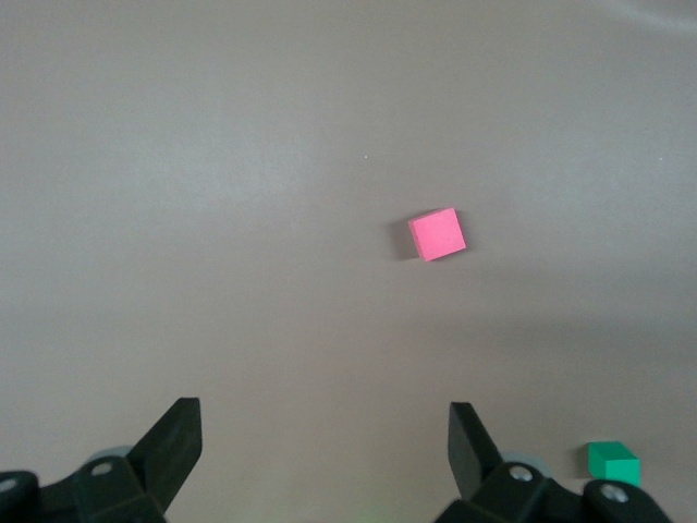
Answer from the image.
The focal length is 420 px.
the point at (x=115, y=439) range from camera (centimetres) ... 69.6
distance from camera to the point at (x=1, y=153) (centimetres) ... 64.2
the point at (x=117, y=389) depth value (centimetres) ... 68.5
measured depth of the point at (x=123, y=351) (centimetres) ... 67.6
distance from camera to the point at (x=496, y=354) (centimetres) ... 65.9
